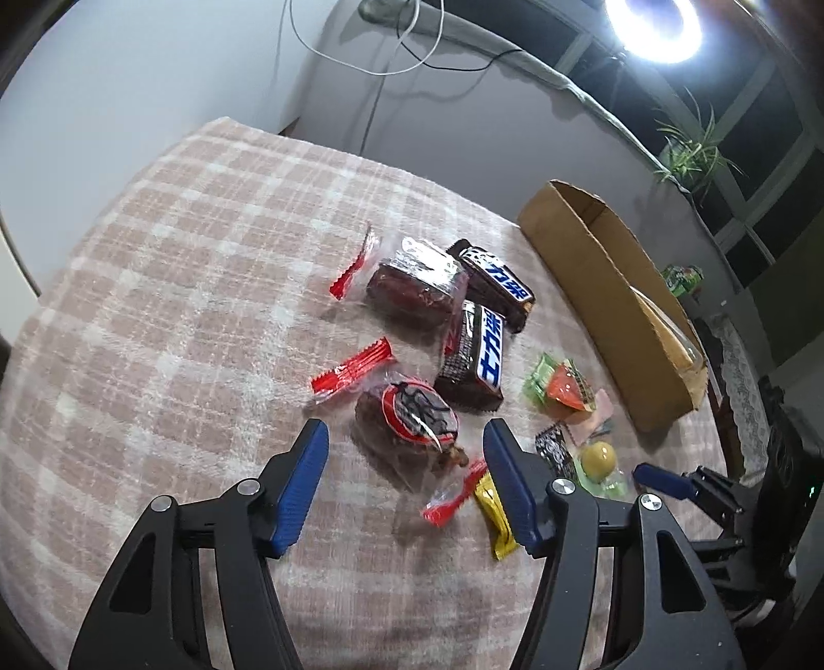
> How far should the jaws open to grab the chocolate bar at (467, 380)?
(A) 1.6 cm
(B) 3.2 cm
(B) 3.2 cm
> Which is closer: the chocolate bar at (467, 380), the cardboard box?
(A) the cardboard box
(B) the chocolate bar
(B) the chocolate bar
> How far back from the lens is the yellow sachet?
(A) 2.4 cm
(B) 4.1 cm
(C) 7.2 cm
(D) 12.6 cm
(D) 12.6 cm
